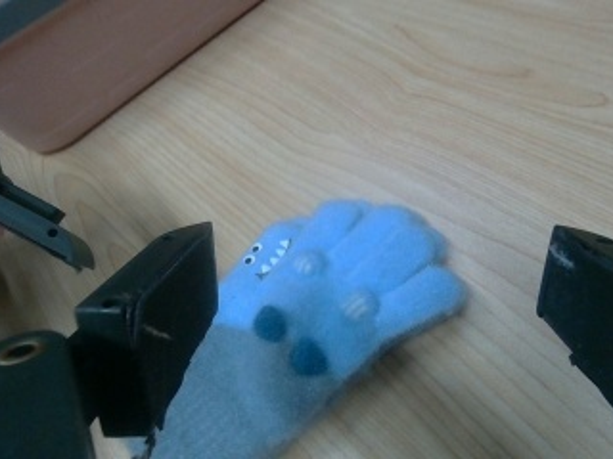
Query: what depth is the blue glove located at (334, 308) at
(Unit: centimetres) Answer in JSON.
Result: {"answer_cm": 16.4}
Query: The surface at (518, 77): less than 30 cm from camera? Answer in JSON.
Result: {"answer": true}
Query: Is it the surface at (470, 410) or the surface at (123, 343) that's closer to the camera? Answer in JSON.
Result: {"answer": "surface at (123, 343)"}
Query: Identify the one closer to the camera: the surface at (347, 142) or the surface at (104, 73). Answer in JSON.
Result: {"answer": "surface at (347, 142)"}
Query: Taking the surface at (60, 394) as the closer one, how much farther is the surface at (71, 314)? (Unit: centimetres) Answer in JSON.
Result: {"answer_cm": 16.8}
